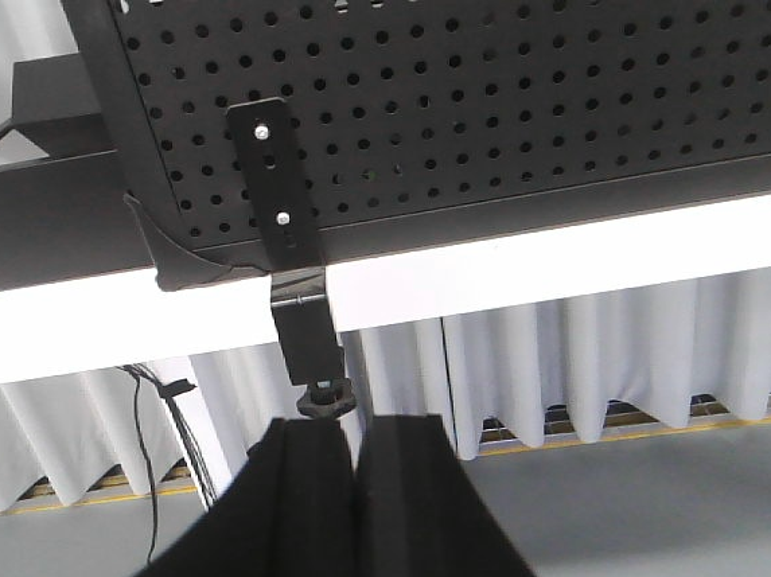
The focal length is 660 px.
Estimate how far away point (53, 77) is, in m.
0.38
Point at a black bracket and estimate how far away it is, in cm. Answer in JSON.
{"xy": [260, 124], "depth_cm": 32.1}
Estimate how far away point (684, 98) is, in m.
0.32
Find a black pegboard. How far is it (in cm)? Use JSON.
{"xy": [437, 104], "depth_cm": 32.0}
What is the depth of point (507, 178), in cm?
34.1
